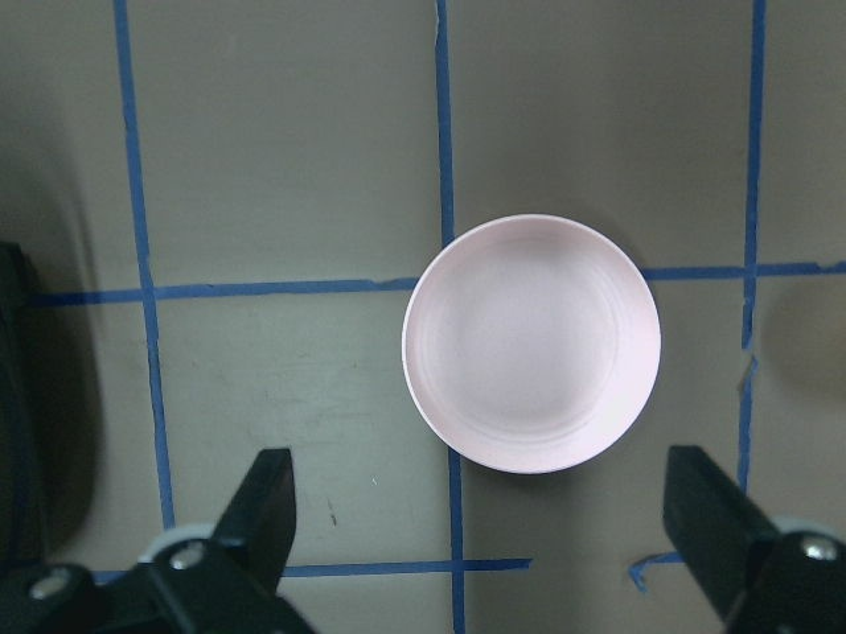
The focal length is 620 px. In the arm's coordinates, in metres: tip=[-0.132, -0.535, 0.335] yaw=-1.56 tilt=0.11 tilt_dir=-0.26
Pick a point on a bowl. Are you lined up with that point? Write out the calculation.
Bowl: at (533, 330)
Where the gripper would land: (446, 322)
Error right in the image ≈ 0.070 m
Error up in the image ≈ -0.008 m
Image right, in the arm's axes = (cos(yaw), sin(yaw)) = (cos(-1.56), sin(-1.56)) = (0.011, -1.000)
Image up, in the arm's axes = (-sin(yaw), cos(yaw)) = (1.000, 0.011)
Move = error right × image right + error up × image up = 0.070 × (0.011, -1.000) + (-0.008) × (1.000, 0.011) = (-0.007, -0.070) m
Goal = tip + move = (-0.132, -0.535) + (-0.007, -0.070) = (-0.139, -0.605) m
Distance to move = √((-0.007)² + (-0.070)²) = 0.070 m
Lined up (within 0.02 m)? 0.070 ≥ 0.02, so no
